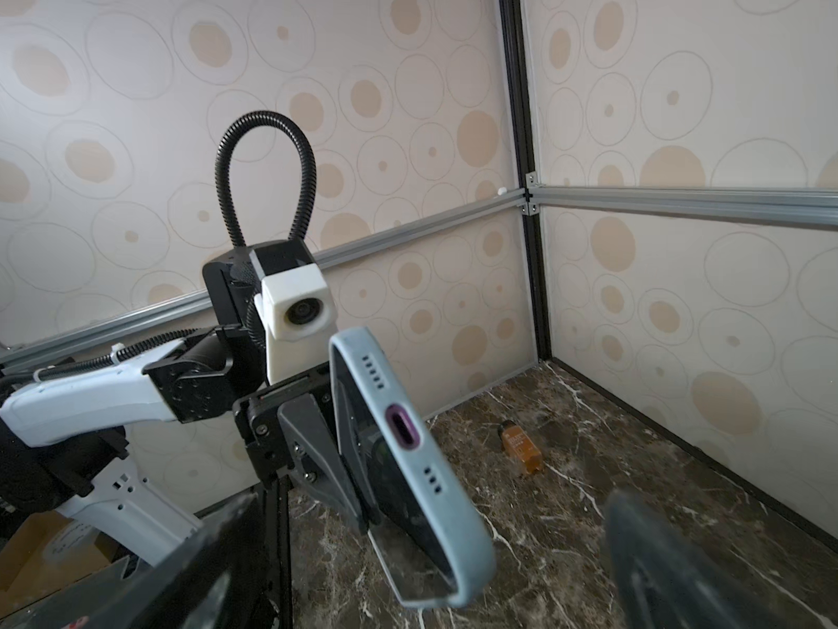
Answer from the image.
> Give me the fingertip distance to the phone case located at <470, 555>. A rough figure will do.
0.02 meters
